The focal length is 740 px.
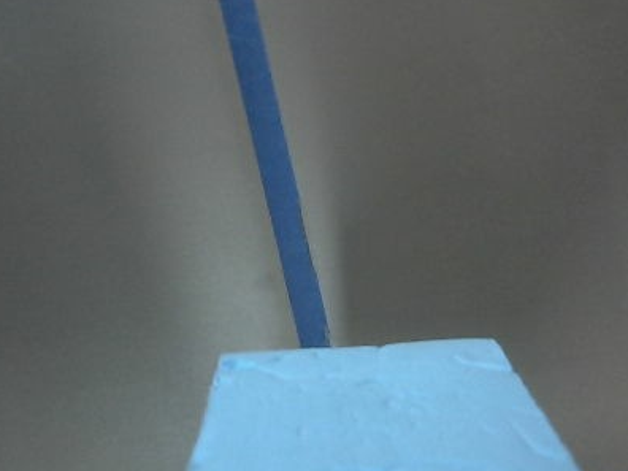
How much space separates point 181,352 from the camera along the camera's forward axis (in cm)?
23.4

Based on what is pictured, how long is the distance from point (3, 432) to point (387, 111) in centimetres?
16.5

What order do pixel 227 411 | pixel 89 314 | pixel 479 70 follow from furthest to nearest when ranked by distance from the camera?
pixel 89 314 → pixel 479 70 → pixel 227 411

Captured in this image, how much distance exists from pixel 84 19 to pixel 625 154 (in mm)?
162

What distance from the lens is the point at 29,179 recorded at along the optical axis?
0.23 meters

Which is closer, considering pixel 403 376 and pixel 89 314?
pixel 403 376

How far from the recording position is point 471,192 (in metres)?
0.22

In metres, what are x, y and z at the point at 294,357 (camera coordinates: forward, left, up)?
(0.157, 0.004, -0.026)

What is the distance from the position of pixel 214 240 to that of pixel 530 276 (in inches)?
3.77

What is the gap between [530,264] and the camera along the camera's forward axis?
0.22 metres

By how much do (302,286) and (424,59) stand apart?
0.08 meters

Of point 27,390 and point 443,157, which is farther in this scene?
point 27,390

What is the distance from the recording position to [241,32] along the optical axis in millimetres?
215

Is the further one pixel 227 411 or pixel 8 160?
pixel 8 160

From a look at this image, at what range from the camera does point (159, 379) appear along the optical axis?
0.776 feet

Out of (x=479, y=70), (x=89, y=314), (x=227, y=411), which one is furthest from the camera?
(x=89, y=314)

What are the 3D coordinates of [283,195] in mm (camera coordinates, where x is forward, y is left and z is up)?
(221, 9, 12)

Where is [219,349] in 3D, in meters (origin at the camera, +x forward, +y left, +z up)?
(0.233, 0.030, -0.036)

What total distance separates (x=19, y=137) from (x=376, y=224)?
11.3cm

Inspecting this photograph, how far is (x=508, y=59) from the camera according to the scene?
21.0 cm

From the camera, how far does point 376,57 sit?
0.699 feet

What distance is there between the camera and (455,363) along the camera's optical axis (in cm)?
14.8

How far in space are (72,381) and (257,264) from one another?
0.244 feet
